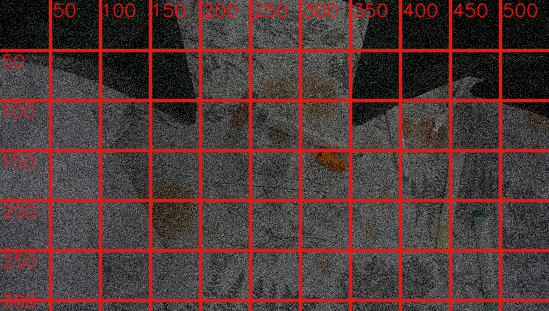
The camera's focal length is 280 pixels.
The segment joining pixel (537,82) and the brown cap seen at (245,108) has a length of 23.2 cm.
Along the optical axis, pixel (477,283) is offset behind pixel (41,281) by 14.0 cm.
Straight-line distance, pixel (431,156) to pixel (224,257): 24.8 cm.
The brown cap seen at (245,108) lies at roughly 24.4 cm from the camera.
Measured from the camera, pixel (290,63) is 26.9 cm away.
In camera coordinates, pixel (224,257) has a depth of 24.0 cm.
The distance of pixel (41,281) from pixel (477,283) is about 42.2 cm.
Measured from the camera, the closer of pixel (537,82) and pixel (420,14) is pixel (420,14).
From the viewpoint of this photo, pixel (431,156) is 31.4 cm away.
